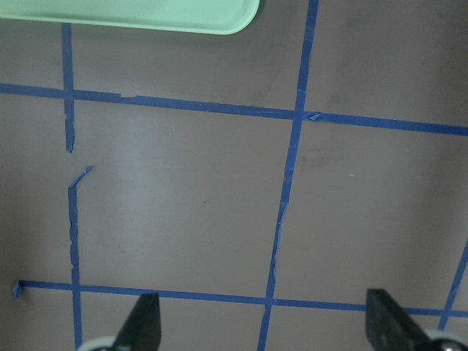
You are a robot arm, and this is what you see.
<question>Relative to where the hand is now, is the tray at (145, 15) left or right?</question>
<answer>Left</answer>
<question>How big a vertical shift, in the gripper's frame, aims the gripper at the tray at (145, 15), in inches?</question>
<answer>Up 7.7 inches</answer>
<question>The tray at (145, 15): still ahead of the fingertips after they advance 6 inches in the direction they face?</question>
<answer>Yep</answer>
